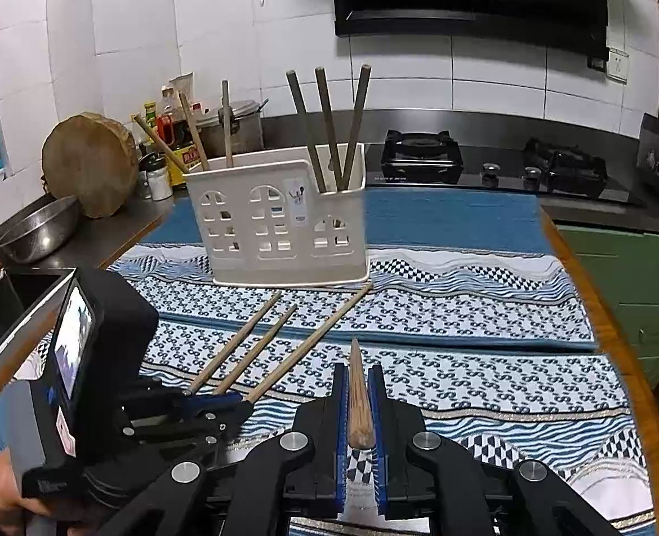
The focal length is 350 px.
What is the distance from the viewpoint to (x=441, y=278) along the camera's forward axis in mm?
373

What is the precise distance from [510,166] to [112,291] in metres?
0.94

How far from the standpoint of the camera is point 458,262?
393 millimetres

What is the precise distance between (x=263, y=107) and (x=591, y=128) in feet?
3.81

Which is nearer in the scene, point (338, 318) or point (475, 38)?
point (338, 318)

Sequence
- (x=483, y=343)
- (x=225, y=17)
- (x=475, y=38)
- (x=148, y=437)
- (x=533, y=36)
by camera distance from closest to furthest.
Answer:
(x=148, y=437) → (x=483, y=343) → (x=533, y=36) → (x=475, y=38) → (x=225, y=17)

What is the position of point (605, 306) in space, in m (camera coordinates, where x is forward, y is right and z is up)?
(0.299, 0.311, -0.040)

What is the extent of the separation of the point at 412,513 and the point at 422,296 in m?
0.30

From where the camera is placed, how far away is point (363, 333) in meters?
0.31

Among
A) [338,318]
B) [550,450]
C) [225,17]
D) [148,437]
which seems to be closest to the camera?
[148,437]

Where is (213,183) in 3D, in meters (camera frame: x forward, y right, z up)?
(0.340, -0.121, 0.088)

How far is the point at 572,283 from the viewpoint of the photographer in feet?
1.06

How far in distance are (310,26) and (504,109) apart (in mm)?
700

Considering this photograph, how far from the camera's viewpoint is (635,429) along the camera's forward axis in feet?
0.56

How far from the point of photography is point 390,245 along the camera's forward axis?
17.67 inches

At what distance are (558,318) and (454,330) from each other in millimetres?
117

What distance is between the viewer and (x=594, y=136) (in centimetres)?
88.0

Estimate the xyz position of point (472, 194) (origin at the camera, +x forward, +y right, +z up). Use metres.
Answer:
(0.523, 0.230, 0.123)

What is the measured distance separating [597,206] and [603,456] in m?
0.65

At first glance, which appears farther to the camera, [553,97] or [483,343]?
[553,97]

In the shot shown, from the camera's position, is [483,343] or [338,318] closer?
[483,343]

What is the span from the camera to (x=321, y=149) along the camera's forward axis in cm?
36.5

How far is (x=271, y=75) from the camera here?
107.0 centimetres
